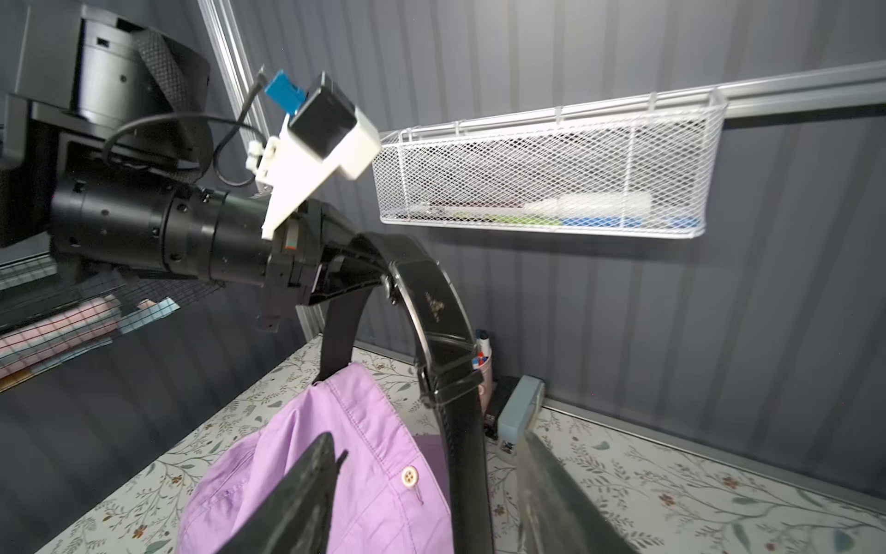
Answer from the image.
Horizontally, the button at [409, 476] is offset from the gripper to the left.
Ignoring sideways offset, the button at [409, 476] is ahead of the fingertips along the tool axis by 0.085 metres.
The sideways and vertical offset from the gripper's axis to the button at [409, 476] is 0.017 metres to the left and 0.149 metres down.
